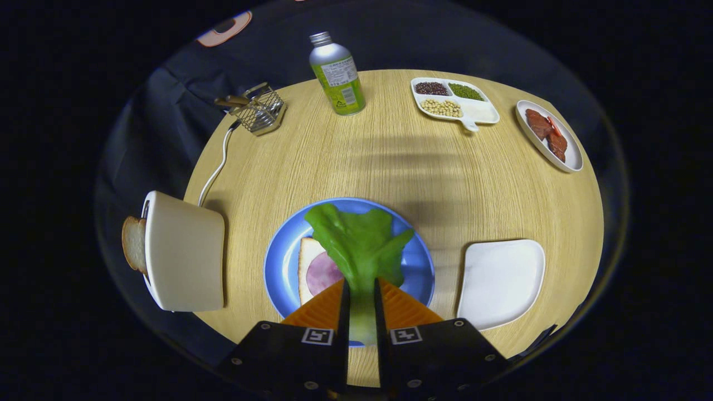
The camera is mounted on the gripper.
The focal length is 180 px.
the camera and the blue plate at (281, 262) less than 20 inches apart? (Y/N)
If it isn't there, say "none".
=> Y.
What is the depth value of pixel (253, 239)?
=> 10.2 inches.
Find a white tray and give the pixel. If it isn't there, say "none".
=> (501, 281)
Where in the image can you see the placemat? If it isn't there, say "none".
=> none
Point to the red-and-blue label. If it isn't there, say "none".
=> none
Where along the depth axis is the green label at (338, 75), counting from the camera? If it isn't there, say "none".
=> 7.7 inches.
